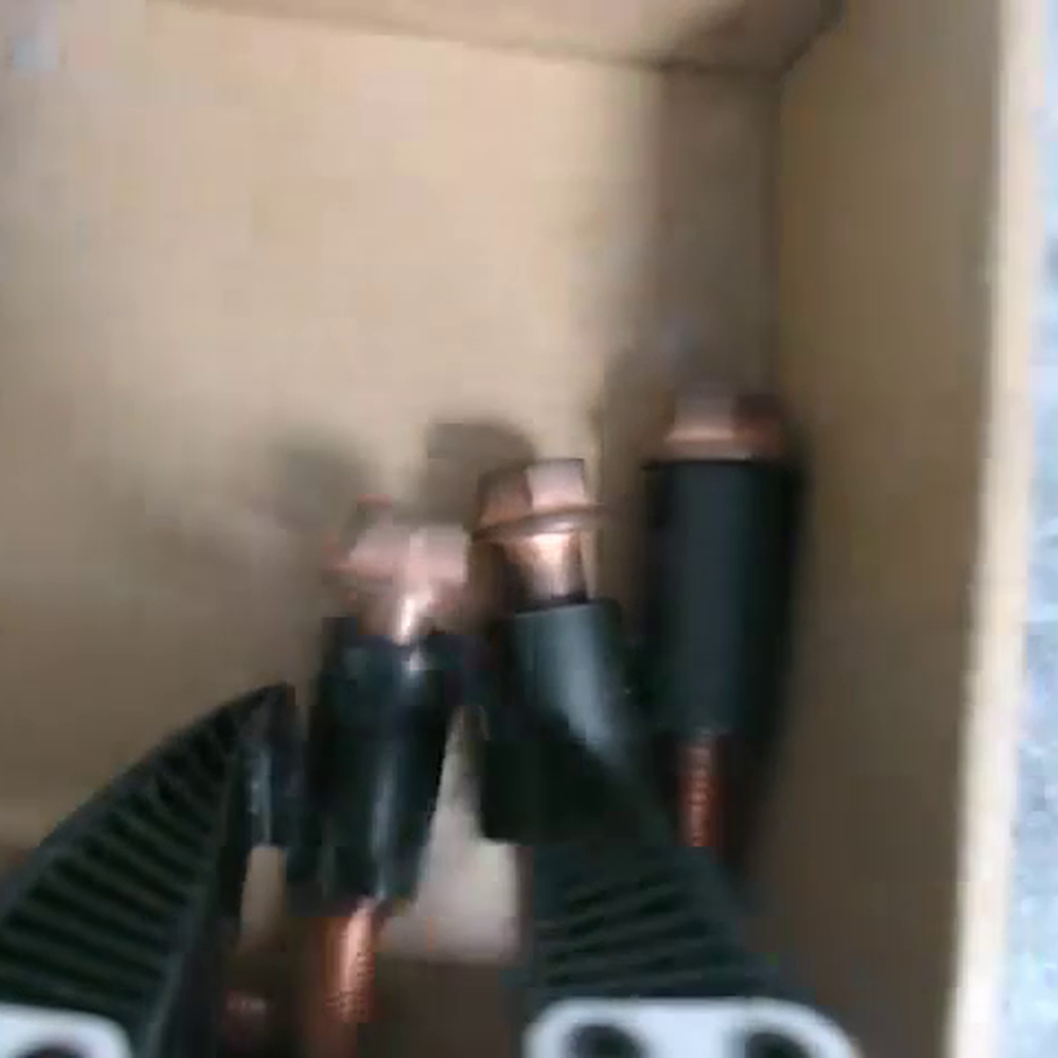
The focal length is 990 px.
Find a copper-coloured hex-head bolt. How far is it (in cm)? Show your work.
Pixel: (536, 505)
Edges: (535, 461), (535, 607)
Apparent span = 607 - 461 = 146 px
Actual span ≈ 1.9 cm
Depth = focal length · actual span / apparent span = 990 · 1.9 / 146 = 12.9 cm
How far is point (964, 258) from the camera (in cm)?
10.6
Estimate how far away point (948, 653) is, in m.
0.100
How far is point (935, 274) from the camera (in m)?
0.111
